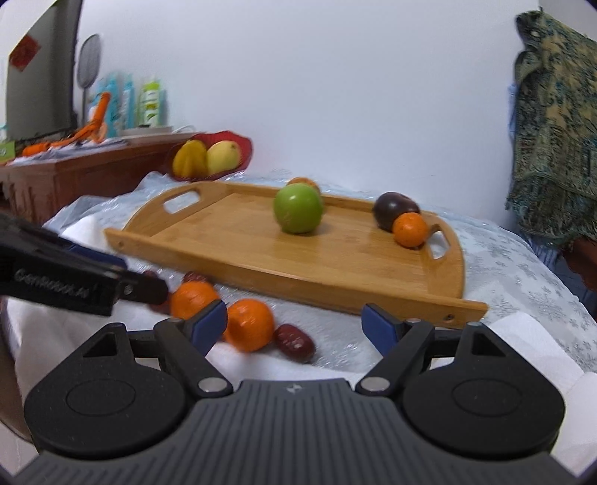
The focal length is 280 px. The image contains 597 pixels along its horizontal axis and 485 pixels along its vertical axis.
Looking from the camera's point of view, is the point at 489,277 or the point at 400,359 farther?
the point at 489,277

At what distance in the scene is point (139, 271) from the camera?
0.243 m

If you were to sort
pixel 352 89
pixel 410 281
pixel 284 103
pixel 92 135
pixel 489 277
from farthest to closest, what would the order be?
1. pixel 284 103
2. pixel 352 89
3. pixel 92 135
4. pixel 489 277
5. pixel 410 281

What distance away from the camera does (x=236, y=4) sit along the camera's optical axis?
0.645 metres

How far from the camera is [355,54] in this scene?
0.625 m

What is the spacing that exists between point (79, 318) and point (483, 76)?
91.5cm

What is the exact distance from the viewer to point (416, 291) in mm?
226

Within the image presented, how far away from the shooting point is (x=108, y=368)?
0.054 meters

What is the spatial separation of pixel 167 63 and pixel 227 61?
26.8cm

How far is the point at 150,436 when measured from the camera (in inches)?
1.44

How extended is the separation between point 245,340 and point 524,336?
0.228 m

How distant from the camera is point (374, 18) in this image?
56.5 cm

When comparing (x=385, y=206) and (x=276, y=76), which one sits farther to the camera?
(x=276, y=76)

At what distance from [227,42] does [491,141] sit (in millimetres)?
840

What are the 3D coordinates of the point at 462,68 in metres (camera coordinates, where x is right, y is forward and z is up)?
(0.448, 0.541, 0.456)

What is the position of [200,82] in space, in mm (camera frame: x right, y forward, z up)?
(-318, 781, 517)

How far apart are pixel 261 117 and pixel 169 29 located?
55.3 centimetres

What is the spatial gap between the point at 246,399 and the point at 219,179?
54.7cm

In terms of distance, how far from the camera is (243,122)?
0.791 m

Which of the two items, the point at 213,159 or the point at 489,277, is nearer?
the point at 489,277

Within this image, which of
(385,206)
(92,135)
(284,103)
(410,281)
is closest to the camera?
(410,281)

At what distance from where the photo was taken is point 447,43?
0.529 metres

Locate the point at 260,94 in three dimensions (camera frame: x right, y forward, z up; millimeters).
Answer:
(-106, 744, 428)
